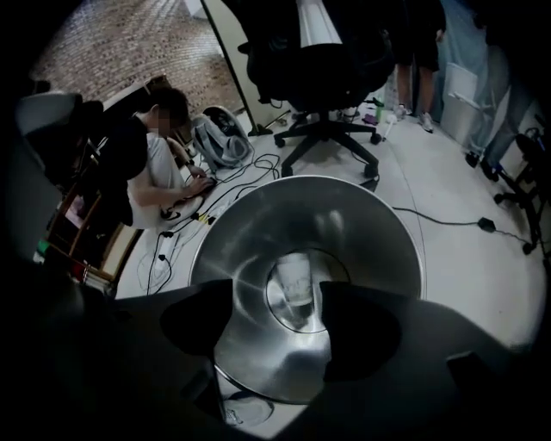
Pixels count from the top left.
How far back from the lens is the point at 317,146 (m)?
Approximately 0.717 m.
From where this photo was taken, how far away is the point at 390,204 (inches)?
Approximately 15.9 in.
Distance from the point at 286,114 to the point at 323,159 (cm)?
Approximately 105.0 cm.
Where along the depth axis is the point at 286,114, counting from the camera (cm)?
Approximately 122.3 cm.
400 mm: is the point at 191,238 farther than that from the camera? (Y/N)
Y.
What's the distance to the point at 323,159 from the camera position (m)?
Approximately 0.635 m.
